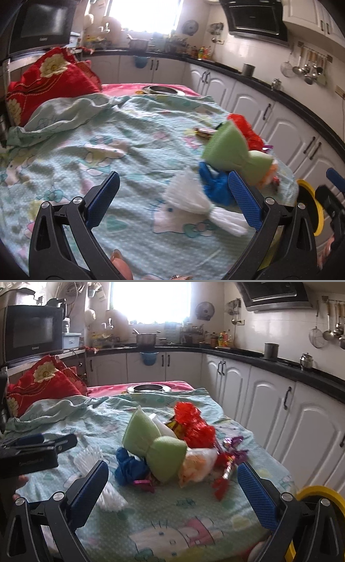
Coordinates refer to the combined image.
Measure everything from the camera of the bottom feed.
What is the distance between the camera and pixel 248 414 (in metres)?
1.052

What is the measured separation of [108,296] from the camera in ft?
4.987

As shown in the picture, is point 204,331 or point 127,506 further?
point 204,331

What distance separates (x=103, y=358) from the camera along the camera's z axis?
4.755ft

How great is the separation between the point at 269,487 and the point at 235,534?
16.6 centimetres

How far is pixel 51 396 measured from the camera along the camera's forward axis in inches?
18.10

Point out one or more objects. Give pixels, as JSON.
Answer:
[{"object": "yellow-rimmed bin", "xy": [343, 521]}]

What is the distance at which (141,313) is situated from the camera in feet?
5.813

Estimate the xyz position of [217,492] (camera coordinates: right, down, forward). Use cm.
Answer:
(7.2, 11.5, 23.4)

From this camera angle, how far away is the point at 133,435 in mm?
280

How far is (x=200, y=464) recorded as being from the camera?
0.246 m

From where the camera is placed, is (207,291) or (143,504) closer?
(143,504)

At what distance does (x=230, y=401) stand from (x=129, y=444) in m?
1.152

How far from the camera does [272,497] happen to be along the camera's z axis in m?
0.068

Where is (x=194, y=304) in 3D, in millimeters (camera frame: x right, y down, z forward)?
(311, -1662, 1798)

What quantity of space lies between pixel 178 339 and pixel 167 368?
0.666 metres

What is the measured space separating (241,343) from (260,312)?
530 millimetres
